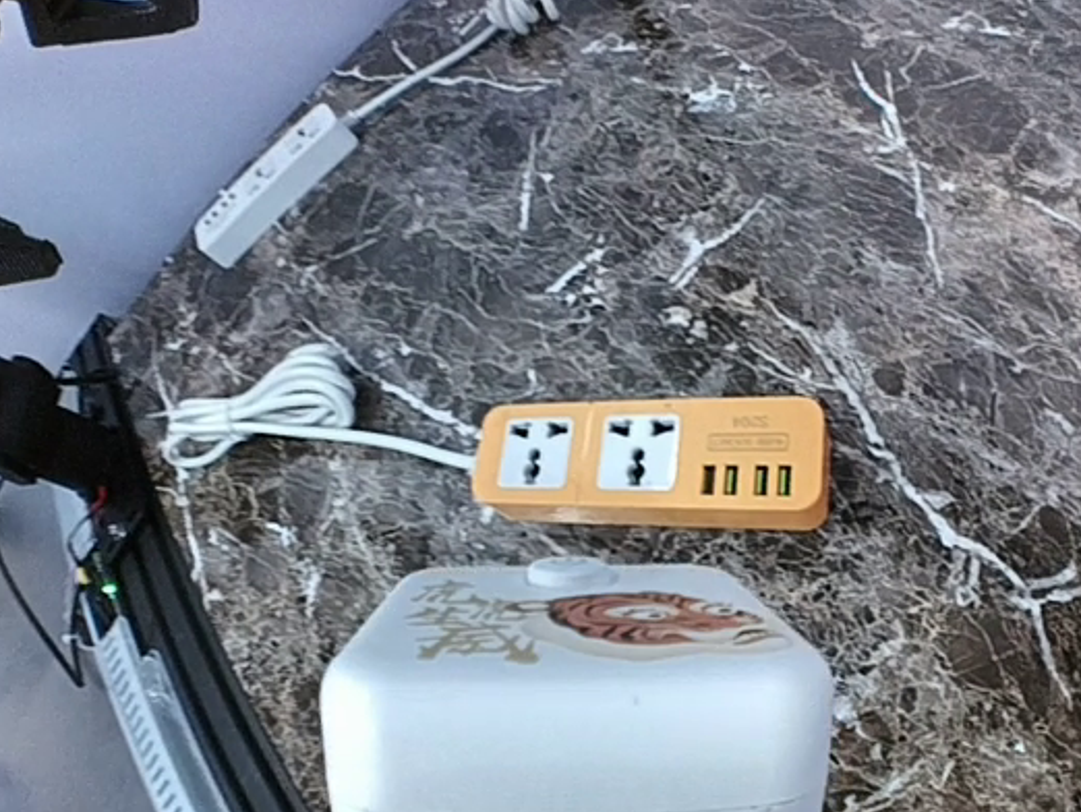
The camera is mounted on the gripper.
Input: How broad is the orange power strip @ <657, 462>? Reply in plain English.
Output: Measured across, the orange power strip @ <657, 462> comes to 5.4 centimetres.
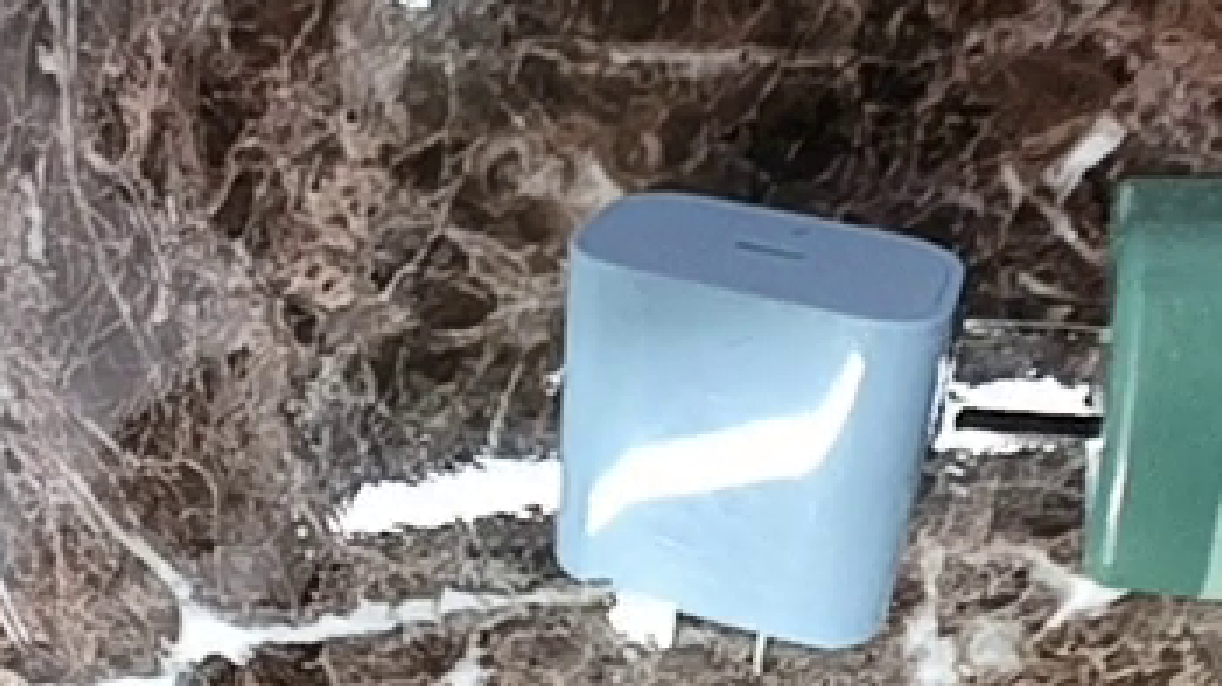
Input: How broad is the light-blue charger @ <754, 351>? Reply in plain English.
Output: Measured across, the light-blue charger @ <754, 351> comes to 4.0 centimetres.
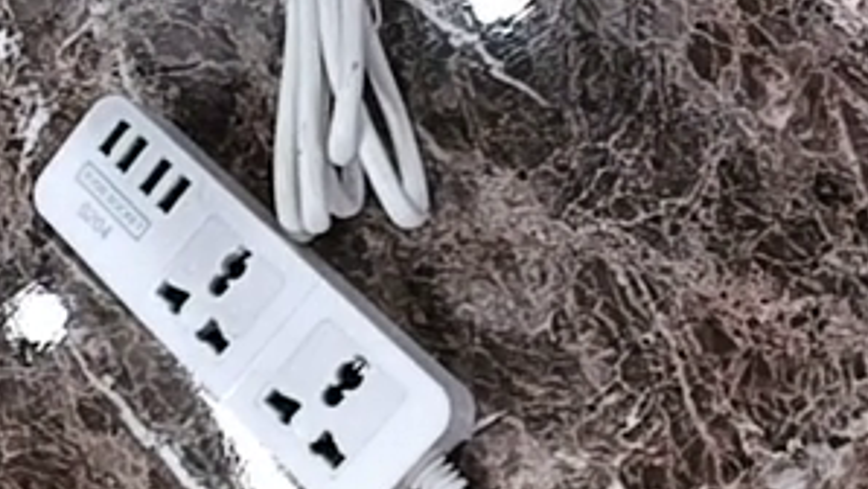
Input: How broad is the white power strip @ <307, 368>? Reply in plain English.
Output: Measured across, the white power strip @ <307, 368> comes to 5.0 centimetres.
